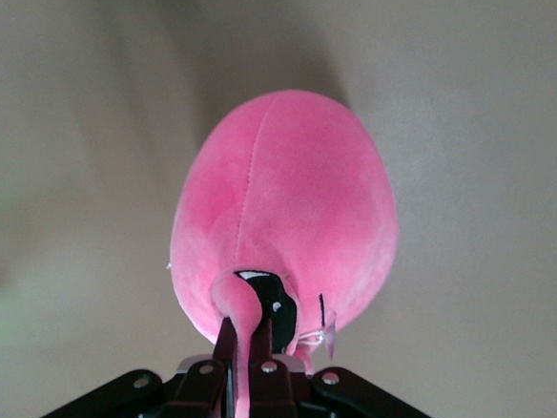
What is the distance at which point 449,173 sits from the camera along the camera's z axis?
0.370 meters

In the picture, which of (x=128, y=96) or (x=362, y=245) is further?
(x=128, y=96)

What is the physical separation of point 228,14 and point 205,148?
0.579 ft

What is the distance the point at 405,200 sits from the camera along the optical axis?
38.6cm

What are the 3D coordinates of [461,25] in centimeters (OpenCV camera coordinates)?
(16.5, -16.6, 33.1)

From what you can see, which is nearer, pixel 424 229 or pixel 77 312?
pixel 424 229

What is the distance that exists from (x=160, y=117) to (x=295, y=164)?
229mm

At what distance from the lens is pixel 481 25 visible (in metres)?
0.328

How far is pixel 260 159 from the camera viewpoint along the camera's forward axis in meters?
0.242

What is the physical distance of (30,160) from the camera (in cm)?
45.4

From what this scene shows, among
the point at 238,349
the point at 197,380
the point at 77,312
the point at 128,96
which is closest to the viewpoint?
the point at 197,380

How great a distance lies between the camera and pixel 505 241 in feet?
1.247

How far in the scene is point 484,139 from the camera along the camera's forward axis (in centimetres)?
35.5

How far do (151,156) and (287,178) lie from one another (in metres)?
0.245

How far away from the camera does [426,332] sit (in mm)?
426

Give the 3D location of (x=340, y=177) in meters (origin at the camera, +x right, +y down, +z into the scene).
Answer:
(0.041, -0.021, 0.246)

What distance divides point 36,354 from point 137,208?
1.044ft
